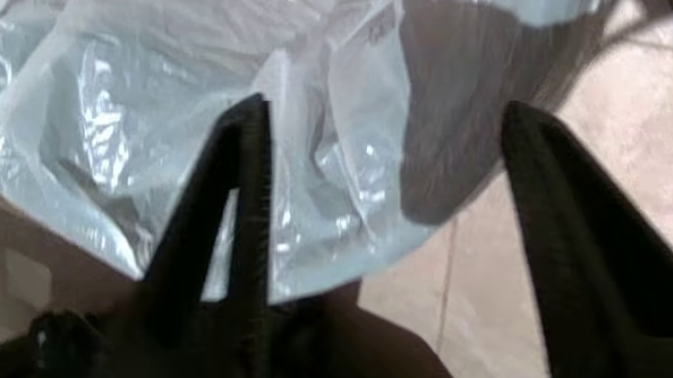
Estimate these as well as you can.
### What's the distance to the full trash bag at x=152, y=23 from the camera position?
10.6 inches

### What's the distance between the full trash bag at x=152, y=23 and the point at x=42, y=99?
1.9 inches

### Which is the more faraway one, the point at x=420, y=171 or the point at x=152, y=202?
the point at x=152, y=202

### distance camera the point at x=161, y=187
10.2 inches

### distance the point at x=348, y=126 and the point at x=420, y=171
1.2 inches

